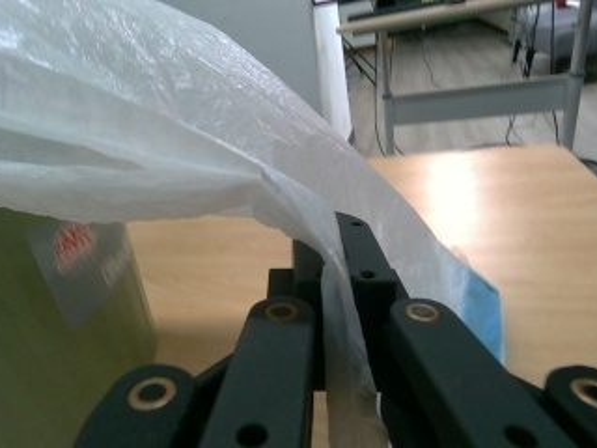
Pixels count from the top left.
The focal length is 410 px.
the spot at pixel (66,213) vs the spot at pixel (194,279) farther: the spot at pixel (194,279)
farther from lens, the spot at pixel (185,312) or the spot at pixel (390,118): the spot at pixel (390,118)
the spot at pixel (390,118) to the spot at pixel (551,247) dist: 1.634 metres
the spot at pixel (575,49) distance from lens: 1.575 metres
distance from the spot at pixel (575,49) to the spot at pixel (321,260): 1.955 metres
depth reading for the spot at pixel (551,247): 0.306 metres
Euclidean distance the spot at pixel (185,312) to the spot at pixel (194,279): 0.043 metres
